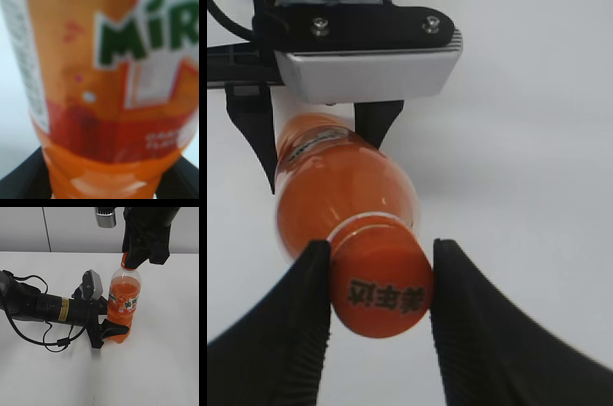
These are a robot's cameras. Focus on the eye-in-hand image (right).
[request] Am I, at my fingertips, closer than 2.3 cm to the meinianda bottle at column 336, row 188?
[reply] no
